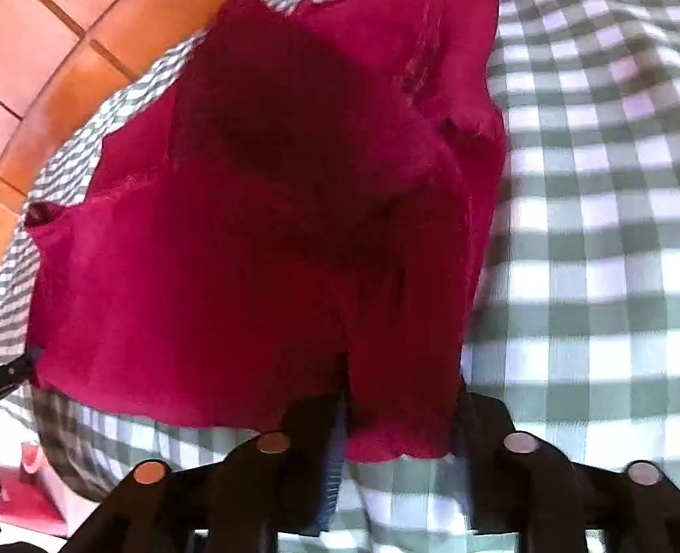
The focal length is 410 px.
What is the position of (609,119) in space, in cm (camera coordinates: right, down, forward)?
(12.2, -7.3, 14.9)

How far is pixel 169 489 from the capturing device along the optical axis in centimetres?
6.8

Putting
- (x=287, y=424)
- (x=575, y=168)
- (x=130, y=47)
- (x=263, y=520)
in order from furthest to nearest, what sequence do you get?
(x=130, y=47) > (x=575, y=168) > (x=287, y=424) > (x=263, y=520)

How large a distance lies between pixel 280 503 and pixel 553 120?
189 millimetres

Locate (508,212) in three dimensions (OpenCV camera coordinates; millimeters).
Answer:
(69, -26, 158)

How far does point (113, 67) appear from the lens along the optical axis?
2.140ft

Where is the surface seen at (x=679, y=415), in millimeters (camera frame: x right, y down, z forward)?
(108, 47, 94)

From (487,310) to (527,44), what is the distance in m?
0.166

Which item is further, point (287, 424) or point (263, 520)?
point (287, 424)

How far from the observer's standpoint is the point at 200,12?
0.552 m

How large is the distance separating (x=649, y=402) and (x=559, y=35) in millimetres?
204

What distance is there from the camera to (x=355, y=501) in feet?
0.509

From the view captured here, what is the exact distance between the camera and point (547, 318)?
0.132 m

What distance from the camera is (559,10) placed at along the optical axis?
18.9 cm

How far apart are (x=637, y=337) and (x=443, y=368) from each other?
72 mm

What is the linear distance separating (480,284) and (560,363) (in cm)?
4.4

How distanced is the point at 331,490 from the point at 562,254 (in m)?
0.118

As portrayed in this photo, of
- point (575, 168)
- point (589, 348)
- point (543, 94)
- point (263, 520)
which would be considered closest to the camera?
point (263, 520)

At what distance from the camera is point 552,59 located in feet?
0.596

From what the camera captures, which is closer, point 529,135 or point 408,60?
point 529,135

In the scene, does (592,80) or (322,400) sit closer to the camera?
(322,400)

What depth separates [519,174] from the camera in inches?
6.42

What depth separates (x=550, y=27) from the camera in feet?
0.626
